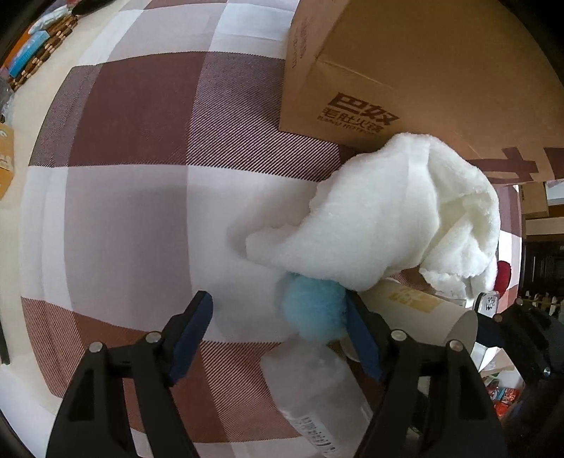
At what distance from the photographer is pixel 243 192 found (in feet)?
0.44

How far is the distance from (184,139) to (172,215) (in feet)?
0.17

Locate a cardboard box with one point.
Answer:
(405, 56)

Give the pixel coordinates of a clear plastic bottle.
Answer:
(317, 395)

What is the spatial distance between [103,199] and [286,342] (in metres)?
0.16

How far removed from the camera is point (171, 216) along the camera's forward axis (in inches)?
4.92

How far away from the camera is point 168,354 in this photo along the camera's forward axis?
6.4 centimetres

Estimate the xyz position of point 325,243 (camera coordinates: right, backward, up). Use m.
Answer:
(0.023, -0.102, -0.006)

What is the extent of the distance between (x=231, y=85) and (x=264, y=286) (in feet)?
0.48

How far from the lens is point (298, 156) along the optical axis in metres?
0.14

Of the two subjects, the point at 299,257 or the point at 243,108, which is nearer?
the point at 299,257

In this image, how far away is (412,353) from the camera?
60 mm

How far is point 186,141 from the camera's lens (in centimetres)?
12.8

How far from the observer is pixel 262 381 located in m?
0.13

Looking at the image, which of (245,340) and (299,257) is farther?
(245,340)

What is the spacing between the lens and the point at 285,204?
138mm

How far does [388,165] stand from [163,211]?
0.14 metres

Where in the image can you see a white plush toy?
(395,208)

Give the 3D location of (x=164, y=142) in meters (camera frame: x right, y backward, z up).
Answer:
(-0.076, -0.125, 0.060)
